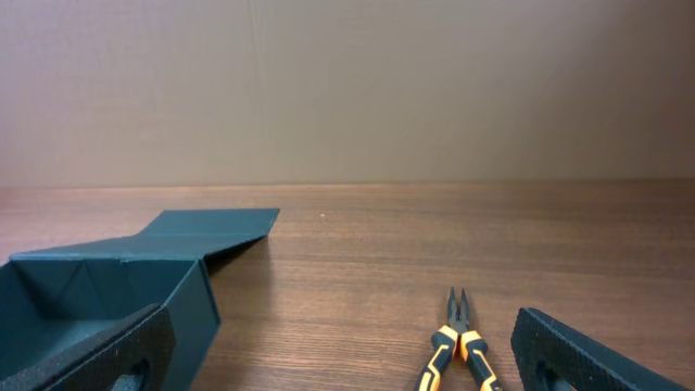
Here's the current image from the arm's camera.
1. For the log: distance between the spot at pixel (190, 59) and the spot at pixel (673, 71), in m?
about 0.727 m
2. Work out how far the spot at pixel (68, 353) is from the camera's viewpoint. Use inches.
about 2.6 in
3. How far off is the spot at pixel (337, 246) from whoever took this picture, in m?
about 0.462 m
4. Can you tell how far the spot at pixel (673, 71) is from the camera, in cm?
about 50.4 cm
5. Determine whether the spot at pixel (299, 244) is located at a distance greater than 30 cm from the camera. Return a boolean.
true
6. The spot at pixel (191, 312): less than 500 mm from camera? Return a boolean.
true
